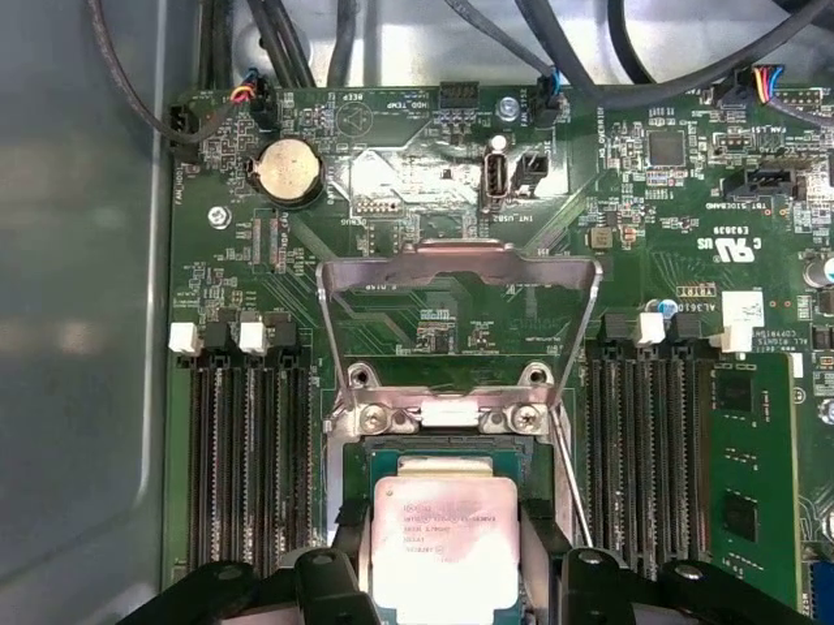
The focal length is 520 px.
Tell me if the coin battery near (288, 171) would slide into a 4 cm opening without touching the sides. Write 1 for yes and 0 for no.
1
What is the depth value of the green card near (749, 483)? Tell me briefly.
13.8 cm or so.
